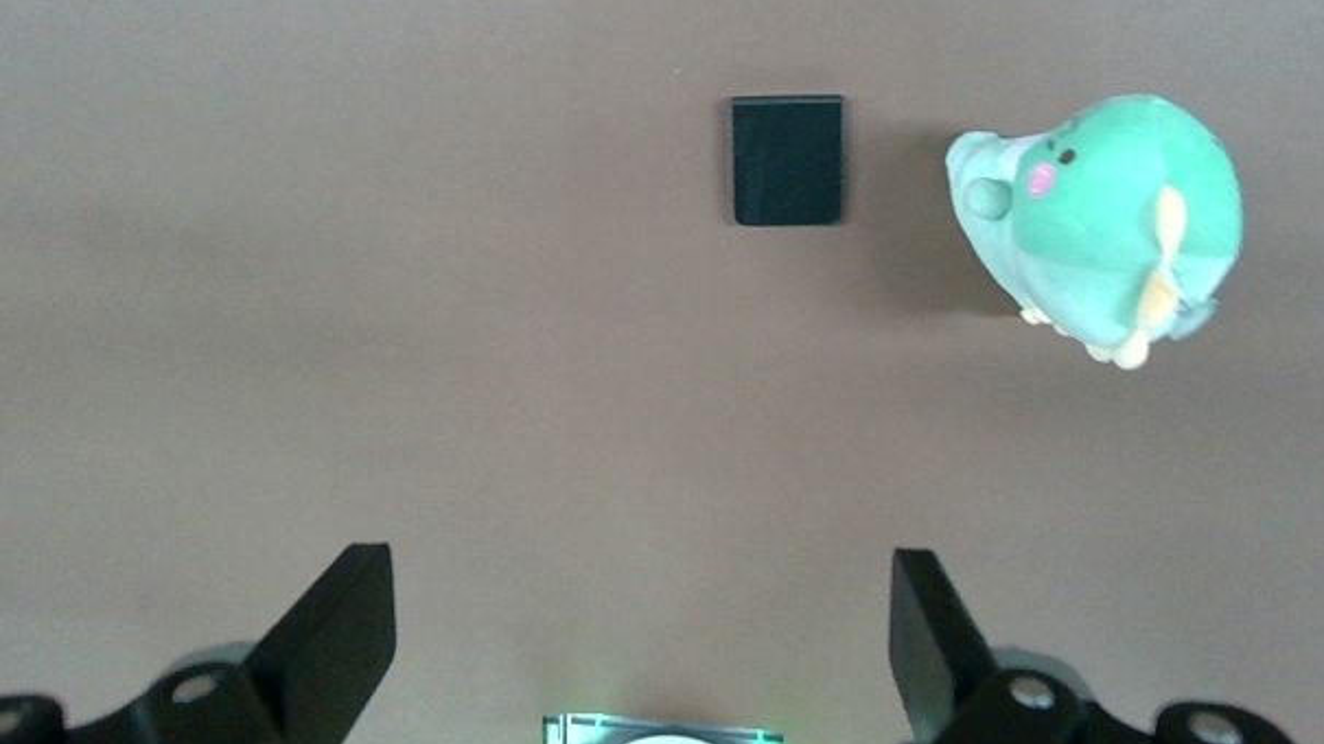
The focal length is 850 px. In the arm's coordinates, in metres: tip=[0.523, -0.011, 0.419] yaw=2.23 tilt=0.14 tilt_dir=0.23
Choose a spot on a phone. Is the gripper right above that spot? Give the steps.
Phone: at (788, 160)
Where the gripper would land: (720, 199)
Error right in the picture ≈ 0.047 m
Error up in the picture ≈ 0.026 m
Picture right, in the arm's axes = (cos(yaw), sin(yaw)) = (cos(2.23), sin(2.23)) = (-0.612, 0.790)
Picture up, in the arm's axes = (-sin(yaw), cos(yaw)) = (-0.790, -0.612)
Move = error right * picture right + error up * picture up = 0.047 * (-0.612, 0.790) + 0.026 * (-0.790, -0.612) = (-0.049, 0.021) m
Goal = tip + move = (0.523, -0.011) + (-0.049, 0.021) = (0.474, 0.010) m
Length of the move = sqrt((-0.049)^2 + 0.021^2) = 0.053 m
Lined up (within 0.02 m)? 0.053 >= 0.02, so no
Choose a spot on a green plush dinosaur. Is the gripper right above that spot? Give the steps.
Green plush dinosaur: at (1099, 224)
Where the gripper would land: (720, 199)
Error right in the picture ≈ 0.182 m
Error up in the picture ≈ 0.019 m (measured parallel to the ground, though from here the point appears below the landing spot)
Picture right, in the arm's axes = (cos(yaw), sin(yaw)) = (cos(2.23), sin(2.23)) = (-0.612, 0.790)
Picture up, in the arm's axes = (-sin(yaw), cos(yaw)) = (-0.790, -0.612)
Move = error right * picture right + error up * picture up = 0.182 * (-0.612, 0.790) + 0.019 * (-0.790, -0.612) = (-0.126, 0.132) m
Goal = tip + move = (0.523, -0.011) + (-0.126, 0.132) = (0.397, 0.121) m
Length of the move = sqrt((-0.126)^2 + 0.132^2) = 0.182 m
Lined up (within 0.02 m)? 0.182 >= 0.02, so no
